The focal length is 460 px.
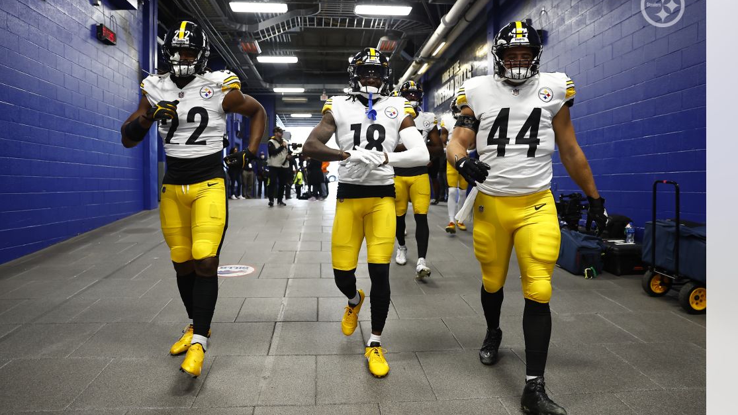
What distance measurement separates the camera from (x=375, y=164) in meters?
2.76

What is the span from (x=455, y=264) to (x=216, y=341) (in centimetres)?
339

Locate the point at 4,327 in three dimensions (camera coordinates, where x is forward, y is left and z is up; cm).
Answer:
(343, 281, -92)

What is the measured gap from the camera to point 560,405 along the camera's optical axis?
2487 mm

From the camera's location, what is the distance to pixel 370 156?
2741 mm

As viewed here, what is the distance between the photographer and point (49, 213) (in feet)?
21.1

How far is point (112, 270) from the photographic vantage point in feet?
17.2

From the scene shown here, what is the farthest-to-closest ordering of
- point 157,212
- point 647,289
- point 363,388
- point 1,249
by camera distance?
point 157,212 → point 1,249 → point 647,289 → point 363,388

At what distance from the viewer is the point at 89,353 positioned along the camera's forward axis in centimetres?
300

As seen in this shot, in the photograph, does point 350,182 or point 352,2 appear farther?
point 352,2

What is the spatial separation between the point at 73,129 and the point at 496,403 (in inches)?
295

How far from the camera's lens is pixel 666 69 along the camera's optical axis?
18.1 feet

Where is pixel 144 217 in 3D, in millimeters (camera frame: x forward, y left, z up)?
(9498, 4745, -210)

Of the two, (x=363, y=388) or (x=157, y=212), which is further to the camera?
(x=157, y=212)

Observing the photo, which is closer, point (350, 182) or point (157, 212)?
point (350, 182)

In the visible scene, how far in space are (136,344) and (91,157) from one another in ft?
19.3

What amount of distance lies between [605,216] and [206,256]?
2427 millimetres

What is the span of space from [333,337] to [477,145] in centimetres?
174

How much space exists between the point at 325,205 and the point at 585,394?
10.8m

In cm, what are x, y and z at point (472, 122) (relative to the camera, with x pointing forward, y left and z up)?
(287, -64, 53)

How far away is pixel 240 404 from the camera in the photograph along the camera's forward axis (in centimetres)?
240

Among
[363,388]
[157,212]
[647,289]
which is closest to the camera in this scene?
[363,388]

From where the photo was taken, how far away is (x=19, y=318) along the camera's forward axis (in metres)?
3.62
